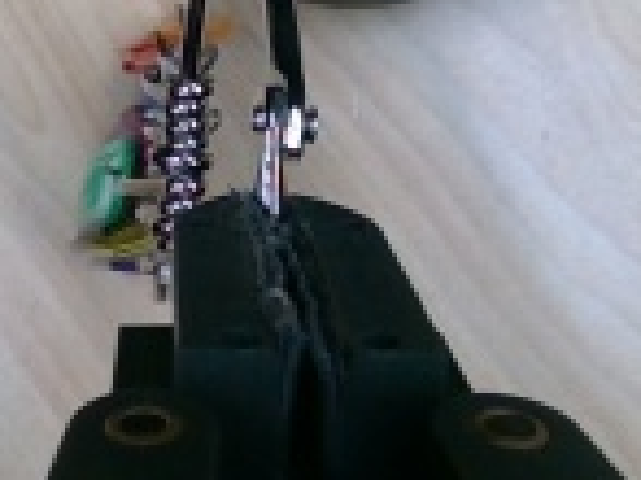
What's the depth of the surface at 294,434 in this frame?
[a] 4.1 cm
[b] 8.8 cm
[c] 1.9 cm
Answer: [b]
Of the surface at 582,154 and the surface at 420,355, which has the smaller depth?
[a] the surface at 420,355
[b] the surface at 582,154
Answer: [a]
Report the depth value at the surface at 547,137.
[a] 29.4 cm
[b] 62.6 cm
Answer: [a]
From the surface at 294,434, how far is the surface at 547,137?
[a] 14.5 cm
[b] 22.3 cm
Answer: [b]
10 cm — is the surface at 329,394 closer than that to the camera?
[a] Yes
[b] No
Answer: [a]
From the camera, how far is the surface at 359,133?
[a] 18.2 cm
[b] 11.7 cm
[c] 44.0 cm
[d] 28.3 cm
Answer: [d]
